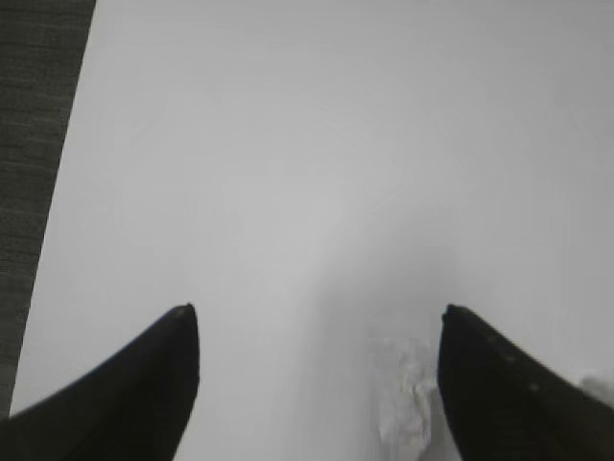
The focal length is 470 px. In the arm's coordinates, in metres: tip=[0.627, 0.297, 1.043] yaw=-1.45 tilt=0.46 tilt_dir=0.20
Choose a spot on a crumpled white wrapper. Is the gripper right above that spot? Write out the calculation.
Crumpled white wrapper: at (403, 394)
Spot straight below the gripper: (325, 286)
Gap right in the picture ≈ 0.060 m
Gap up in the picture ≈ -0.078 m
Picture right, in the arm's axes = (cos(yaw), sin(yaw)) = (cos(-1.45), sin(-1.45)) = (0.121, -0.993)
Picture up, in the arm's axes = (-sin(yaw), cos(yaw)) = (0.993, 0.121)
Move = gap right × picture right + gap up × picture up = 0.060 × (0.121, -0.993) + (-0.078) × (0.993, 0.121) = (-0.070, -0.069) m
Goal = tip + move = (0.627, 0.297) + (-0.070, -0.069) = (0.557, 0.228) m
Length of the move = √((-0.070)² + (-0.069)²) = 0.098 m
Lined up (within 0.02 m)? 0.098 ≥ 0.02, so no
